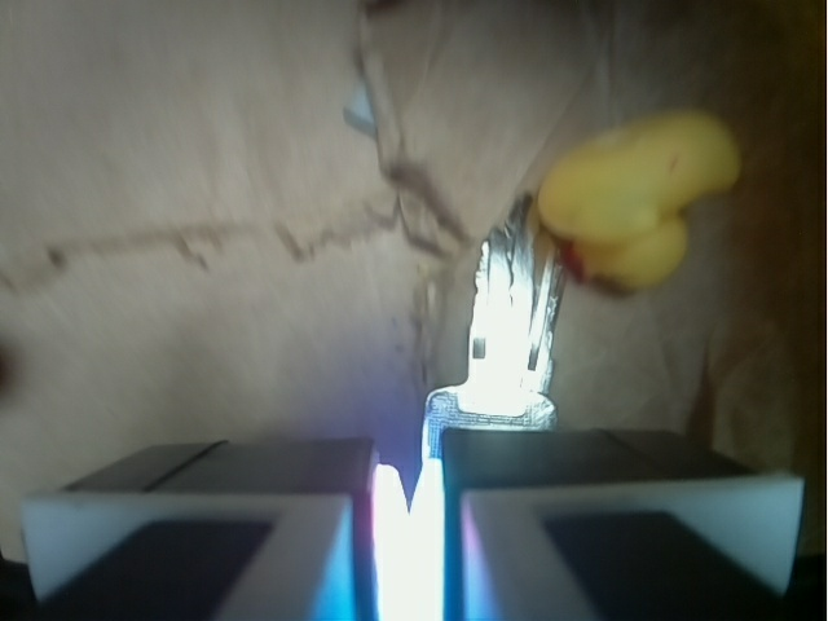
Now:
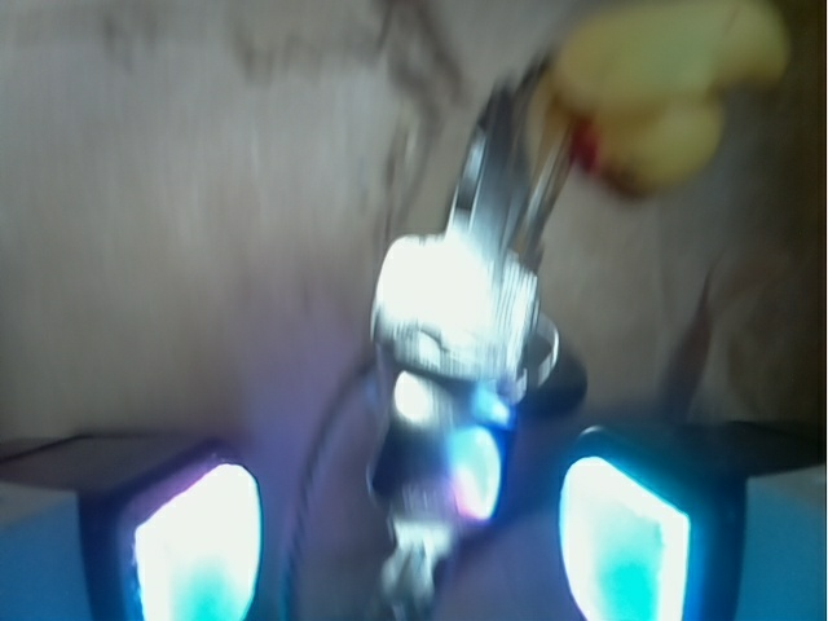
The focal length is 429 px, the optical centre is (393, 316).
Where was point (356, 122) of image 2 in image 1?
[384, 281]
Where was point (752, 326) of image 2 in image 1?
[750, 389]
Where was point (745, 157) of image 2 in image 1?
[719, 242]
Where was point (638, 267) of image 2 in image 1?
[640, 350]
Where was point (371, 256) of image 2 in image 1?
[411, 383]
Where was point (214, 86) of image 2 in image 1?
[272, 275]
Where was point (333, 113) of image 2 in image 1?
[365, 278]
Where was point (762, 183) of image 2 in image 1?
[738, 262]
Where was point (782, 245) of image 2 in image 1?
[765, 314]
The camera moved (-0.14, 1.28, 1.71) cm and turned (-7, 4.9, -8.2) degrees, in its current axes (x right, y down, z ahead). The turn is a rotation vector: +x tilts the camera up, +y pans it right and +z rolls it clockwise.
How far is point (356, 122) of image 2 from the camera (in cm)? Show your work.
In image 1: (384, 281)
Lens distortion: small
Corrected for the turn = (384, 281) rotated by (7, -4.9, 8.2) degrees = (356, 224)
Shift in y = 224 - 122 = 102 px
Pixels from centre = 224 - 316 = -92 px
Depth = (focal length · move down - pixels from centre · move ahead) / shift = (429 · 1.28 - (-92) · 1.71) / 102 = (549.12 - (-157.32)) / 102 = 706.44 / 102 = 6.9 cm
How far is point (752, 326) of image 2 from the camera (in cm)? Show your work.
In image 1: (750, 389)
Lens distortion: too large to triangulate
Depth by eye ≈ 7.4 cm
